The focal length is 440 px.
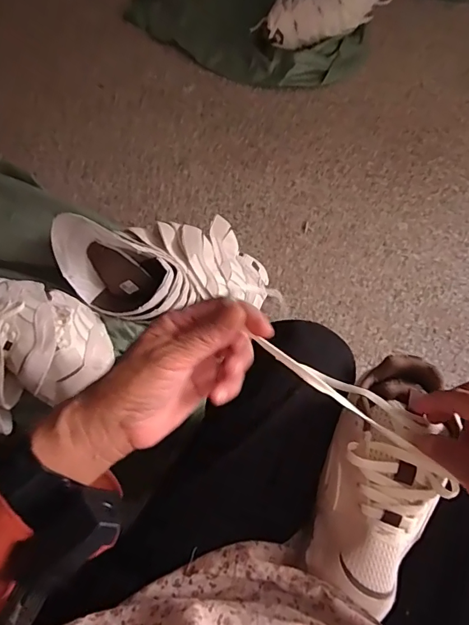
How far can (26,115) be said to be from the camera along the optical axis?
127.3 centimetres

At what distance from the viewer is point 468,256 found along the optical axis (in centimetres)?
97.6

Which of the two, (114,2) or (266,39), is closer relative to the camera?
(266,39)

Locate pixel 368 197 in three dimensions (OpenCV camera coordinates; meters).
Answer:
(0.332, -0.282, 1.062)

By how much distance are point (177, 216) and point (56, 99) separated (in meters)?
0.587

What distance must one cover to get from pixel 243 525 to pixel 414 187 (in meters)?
0.948

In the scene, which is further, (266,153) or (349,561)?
(266,153)

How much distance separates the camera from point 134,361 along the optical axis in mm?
285

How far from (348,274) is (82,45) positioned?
3.867 ft

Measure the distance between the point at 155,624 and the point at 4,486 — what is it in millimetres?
130

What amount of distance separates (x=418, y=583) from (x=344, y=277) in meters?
0.686

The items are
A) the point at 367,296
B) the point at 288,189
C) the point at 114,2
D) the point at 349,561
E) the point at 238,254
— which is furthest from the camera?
the point at 114,2

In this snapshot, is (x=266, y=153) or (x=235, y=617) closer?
(x=235, y=617)

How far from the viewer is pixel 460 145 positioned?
1.132 metres

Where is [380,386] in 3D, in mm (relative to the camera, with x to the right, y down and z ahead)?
(139, 70, 408)

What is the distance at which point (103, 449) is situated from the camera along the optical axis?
0.294m

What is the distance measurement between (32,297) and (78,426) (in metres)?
0.463

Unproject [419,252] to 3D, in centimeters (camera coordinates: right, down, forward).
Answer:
(42.5, -13.7, 98.6)

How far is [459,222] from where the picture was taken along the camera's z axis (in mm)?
1020

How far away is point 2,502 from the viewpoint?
10.74 inches

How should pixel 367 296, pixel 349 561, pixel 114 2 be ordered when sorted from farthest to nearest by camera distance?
pixel 114 2
pixel 367 296
pixel 349 561

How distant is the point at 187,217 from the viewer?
1066 millimetres

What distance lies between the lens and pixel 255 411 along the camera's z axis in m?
0.430
